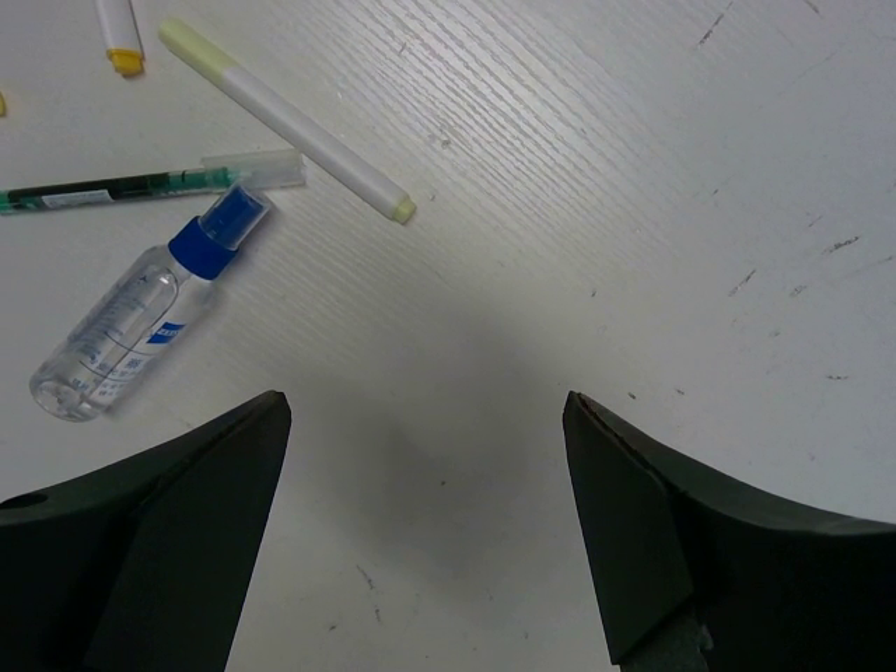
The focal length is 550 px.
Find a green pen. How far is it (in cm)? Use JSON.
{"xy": [275, 168], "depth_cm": 23.2}
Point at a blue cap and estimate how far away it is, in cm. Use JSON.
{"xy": [203, 248], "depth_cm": 22.0}
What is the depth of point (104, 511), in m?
0.071
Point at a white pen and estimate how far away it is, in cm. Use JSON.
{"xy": [191, 48], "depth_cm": 22.1}
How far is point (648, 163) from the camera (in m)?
0.227
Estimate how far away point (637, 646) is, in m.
0.094
